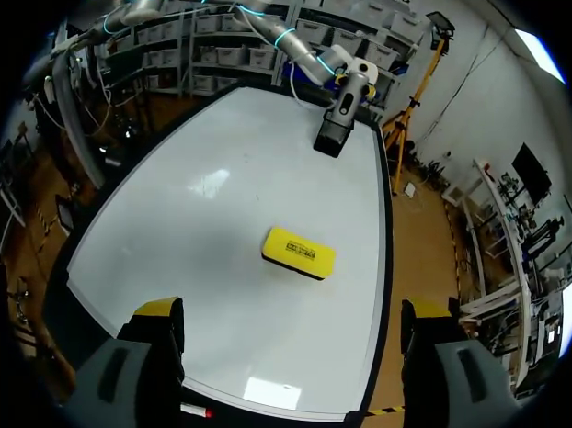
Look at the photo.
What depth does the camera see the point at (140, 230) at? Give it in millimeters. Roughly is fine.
276
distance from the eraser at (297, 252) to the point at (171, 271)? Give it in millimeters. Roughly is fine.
201
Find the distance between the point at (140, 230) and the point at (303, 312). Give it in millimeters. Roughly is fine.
313
